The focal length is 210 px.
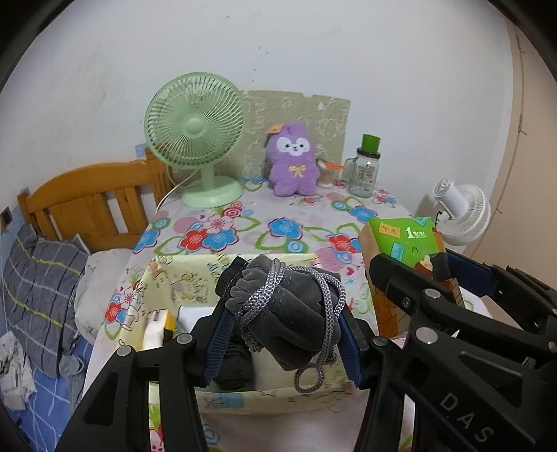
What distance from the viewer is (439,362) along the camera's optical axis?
0.114ft

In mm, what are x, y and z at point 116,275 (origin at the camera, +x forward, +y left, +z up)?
(409, 401, -81)

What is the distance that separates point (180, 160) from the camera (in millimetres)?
399

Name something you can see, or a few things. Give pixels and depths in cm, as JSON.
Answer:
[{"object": "pale yellow fabric box", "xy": [167, 282], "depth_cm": 23.6}, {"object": "flowered table", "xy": [279, 223], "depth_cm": 46.7}, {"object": "grey drawstring pouch", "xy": [289, 309], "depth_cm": 9.0}]

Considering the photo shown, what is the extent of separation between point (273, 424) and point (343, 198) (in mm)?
559

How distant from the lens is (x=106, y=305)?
33.8cm

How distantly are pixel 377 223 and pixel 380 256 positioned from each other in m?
0.026

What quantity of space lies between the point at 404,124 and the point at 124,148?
978 mm

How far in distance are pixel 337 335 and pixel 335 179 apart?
2.251 feet

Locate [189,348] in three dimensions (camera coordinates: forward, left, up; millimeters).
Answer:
(69, 34, -40)

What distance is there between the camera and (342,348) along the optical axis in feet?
0.281

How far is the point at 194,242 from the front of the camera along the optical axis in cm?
40.2

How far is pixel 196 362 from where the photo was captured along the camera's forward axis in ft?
0.219

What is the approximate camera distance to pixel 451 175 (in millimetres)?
745

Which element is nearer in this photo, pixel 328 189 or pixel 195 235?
pixel 195 235

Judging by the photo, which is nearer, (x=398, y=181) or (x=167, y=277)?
(x=167, y=277)

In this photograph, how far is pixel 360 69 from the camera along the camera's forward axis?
0.472m

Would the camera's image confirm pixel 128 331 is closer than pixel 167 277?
Yes
